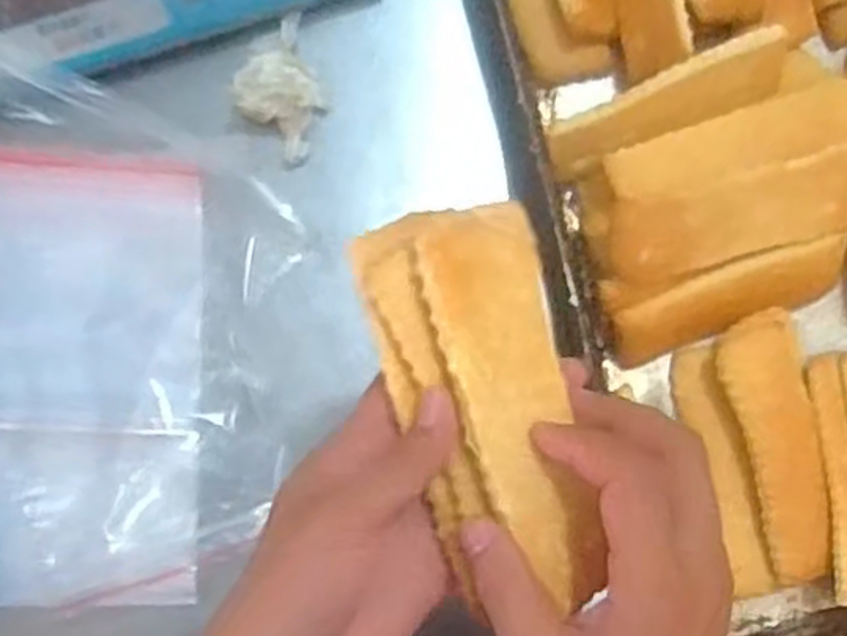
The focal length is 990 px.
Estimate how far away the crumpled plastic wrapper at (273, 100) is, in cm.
59.3
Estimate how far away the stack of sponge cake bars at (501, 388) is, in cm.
39.0
